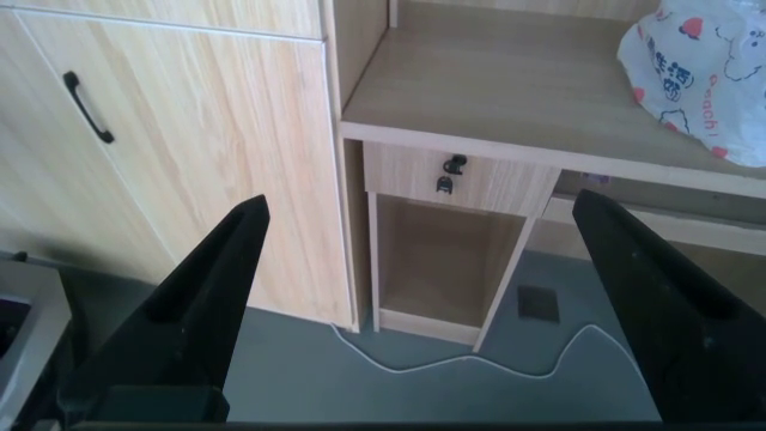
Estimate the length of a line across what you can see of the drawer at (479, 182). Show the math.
Real size ~ 28.1 cm
Edges: (365, 167), (550, 192)
Apparent size = sqrt((550 - 365)**2 + (192 - 167)**2) = 187 px
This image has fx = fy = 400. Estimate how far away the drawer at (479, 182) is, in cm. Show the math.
Depth = focal length * real size / apparent size = 400 * 28.1 / 187 = 60.1 cm
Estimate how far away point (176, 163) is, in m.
0.687
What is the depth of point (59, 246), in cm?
102.7
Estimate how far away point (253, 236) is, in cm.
11.7
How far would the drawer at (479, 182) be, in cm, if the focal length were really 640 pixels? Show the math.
Depth = focal length * real size / apparent size = 640 * 28.1 / 187 = 96.2 cm
